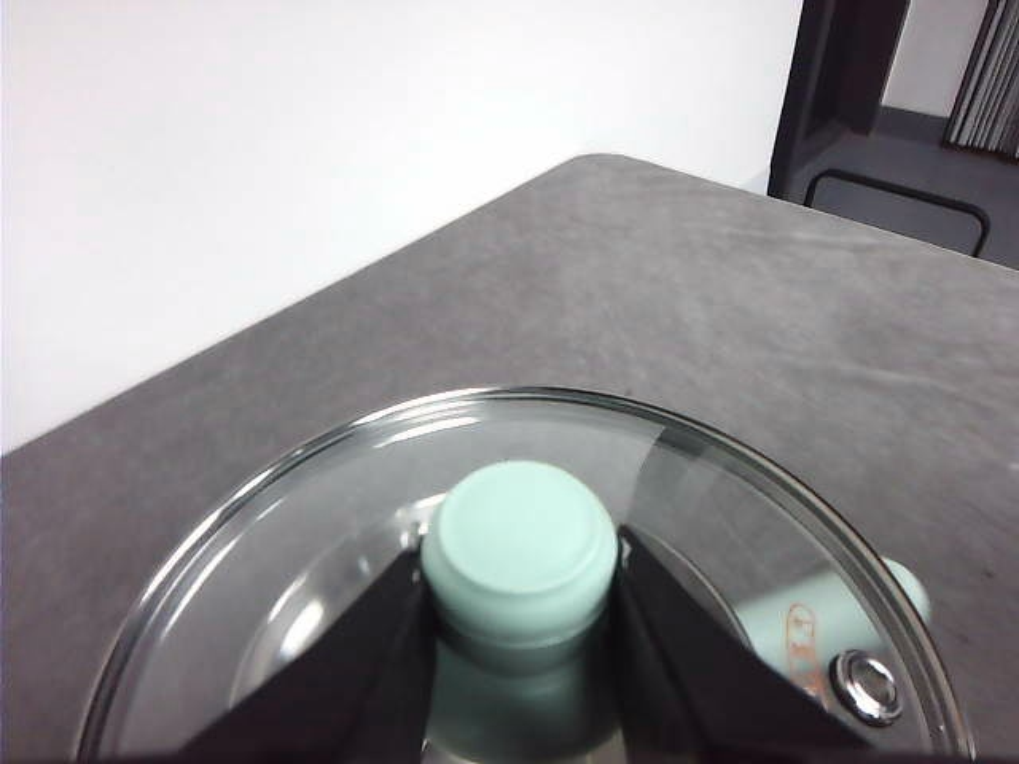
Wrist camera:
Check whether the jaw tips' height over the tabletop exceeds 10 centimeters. Yes.
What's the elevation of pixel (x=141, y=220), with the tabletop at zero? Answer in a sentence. Pixel (x=141, y=220) is 11.3 centimeters above the tabletop.
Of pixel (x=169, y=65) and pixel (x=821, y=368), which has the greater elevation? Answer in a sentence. The one that's higher is pixel (x=169, y=65).
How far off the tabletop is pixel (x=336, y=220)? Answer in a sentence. Measured up from the tabletop, pixel (x=336, y=220) is at 5.2 centimeters.
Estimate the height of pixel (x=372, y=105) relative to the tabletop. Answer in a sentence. Measured up from the tabletop, pixel (x=372, y=105) is at 13.5 centimeters.
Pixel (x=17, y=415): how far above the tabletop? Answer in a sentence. Pixel (x=17, y=415) is 1.8 centimeters above the tabletop.
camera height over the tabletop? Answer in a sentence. The lens's height over the tabletop is 34.5 centimeters.
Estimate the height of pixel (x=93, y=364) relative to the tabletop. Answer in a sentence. Pixel (x=93, y=364) is 2.8 centimeters above the tabletop.
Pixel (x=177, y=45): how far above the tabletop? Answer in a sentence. Pixel (x=177, y=45) is 21.2 centimeters above the tabletop.
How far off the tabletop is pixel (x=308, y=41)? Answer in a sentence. Measured up from the tabletop, pixel (x=308, y=41) is at 19.4 centimeters.
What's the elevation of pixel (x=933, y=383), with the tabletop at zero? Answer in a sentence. Relative to the tabletop, the height of pixel (x=933, y=383) is 0.0 centimeters.
